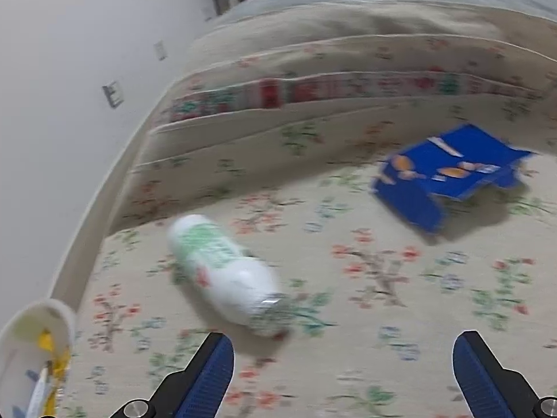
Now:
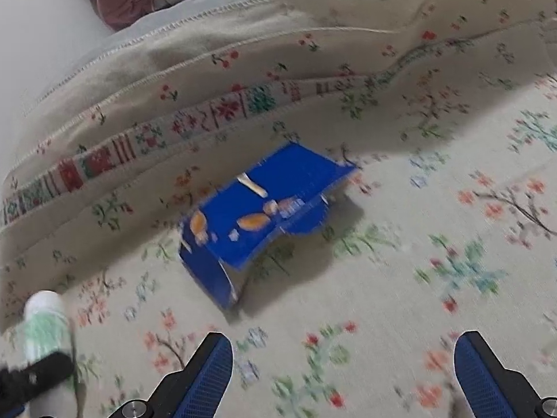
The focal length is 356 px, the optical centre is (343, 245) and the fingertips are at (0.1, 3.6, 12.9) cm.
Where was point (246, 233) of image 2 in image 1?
[451, 178]
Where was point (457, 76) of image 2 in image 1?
out of view
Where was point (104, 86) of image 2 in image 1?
[320, 29]
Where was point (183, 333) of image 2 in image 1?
[380, 249]
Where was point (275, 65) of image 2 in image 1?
[468, 61]
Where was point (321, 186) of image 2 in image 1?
[508, 160]
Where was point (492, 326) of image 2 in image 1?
out of view
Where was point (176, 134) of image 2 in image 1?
[380, 89]
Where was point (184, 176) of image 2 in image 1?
[376, 126]
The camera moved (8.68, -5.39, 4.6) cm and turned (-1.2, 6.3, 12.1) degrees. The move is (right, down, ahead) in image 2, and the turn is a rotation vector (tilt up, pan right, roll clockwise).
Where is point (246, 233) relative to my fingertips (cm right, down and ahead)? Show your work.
Match in image 1: (451, 178)
Lens distortion: small
Without the rotation = (451, 178) rotated by (1.2, -6.3, -12.1) degrees = (393, 155)
Shift in x = 393 - 246 = 147 px
Pixels from centre = 393 - 343 = 50 px
Depth = (focal length * move right - pixels from centre * move ahead) / shift = (356 * 8.68 - 50 * 4.6) / 147 = (3090.08 - 230) / 147 = 2860.08 / 147 = 19.5 cm
Right of the camera ≈ -5.5 cm
Down from the camera ≈ -0.7 cm
Offset = (right, down, depth) - fingertips = (-5.5, -0.7, 19.5) - (0.1, 3.6, 12.9) = (-5.6, -4.3, 6.6) cm
Is that point where the fingertips would close? no
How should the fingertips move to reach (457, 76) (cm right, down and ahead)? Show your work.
Match in image 1: out of view, so can't triangulate
Depth by eye ≈ 25.7 cm
Right of the camera ≈ 9.3 cm
Down from the camera ≈ -13.8 cm
Offset = (right, down, depth) - fingertips = (9.3, -13.8, 25.7) - (0.1, 3.6, 12.9) = (9.2, -17.4, 12.8) cm
Is that point where the fingertips would close? no
